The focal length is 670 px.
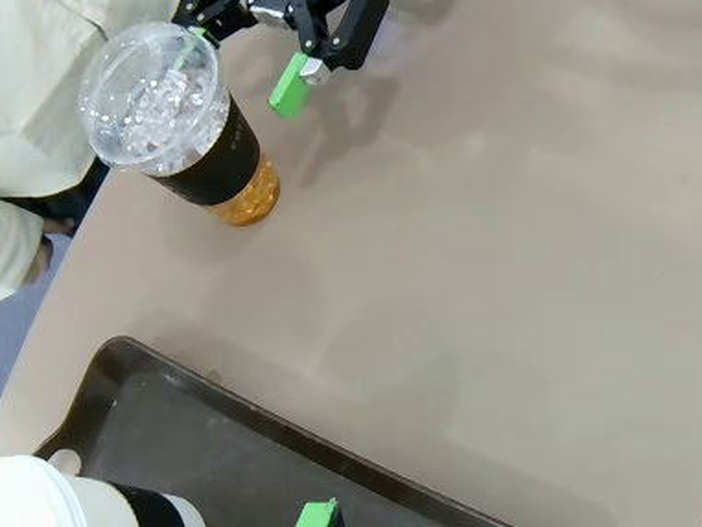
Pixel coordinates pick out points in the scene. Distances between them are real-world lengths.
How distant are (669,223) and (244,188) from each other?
11.52 inches

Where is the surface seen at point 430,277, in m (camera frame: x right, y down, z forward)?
(0.054, 0.009, 0.451)

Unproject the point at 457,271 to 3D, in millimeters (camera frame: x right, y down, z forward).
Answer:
(72, 5, 447)

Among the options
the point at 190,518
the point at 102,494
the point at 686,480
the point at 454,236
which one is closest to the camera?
the point at 102,494

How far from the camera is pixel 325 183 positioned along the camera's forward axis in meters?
0.50

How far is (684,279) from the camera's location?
402mm

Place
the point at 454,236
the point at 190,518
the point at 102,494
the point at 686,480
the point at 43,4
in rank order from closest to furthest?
the point at 102,494 → the point at 686,480 → the point at 190,518 → the point at 454,236 → the point at 43,4

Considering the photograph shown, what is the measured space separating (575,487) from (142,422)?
31.1 centimetres

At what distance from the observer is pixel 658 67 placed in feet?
1.48

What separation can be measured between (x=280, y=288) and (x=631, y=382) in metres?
0.25

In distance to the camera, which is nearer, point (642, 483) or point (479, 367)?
point (642, 483)

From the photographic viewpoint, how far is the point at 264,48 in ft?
1.82

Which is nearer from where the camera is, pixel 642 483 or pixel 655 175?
pixel 642 483

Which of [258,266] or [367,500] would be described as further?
[258,266]

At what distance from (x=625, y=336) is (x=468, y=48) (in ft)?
0.82

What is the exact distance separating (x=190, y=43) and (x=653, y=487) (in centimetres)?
39.1

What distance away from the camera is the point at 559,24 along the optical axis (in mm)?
485

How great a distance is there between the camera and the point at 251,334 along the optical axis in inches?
18.68

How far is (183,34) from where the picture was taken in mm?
377

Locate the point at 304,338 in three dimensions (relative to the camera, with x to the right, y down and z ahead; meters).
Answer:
(-0.033, 0.052, 0.462)

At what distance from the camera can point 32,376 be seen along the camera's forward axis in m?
0.52

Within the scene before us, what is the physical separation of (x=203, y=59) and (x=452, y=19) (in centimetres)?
23.0

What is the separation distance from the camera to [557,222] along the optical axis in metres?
0.44
